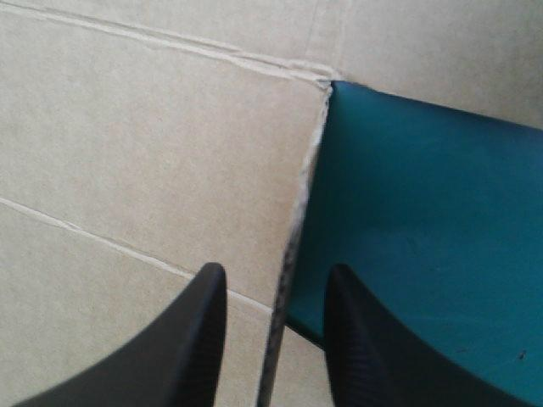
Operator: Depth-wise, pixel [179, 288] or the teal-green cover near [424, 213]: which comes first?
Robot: the teal-green cover near [424, 213]
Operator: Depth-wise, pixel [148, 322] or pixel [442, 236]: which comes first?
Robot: pixel [442, 236]
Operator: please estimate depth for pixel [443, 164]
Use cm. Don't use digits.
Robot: thirteen centimetres
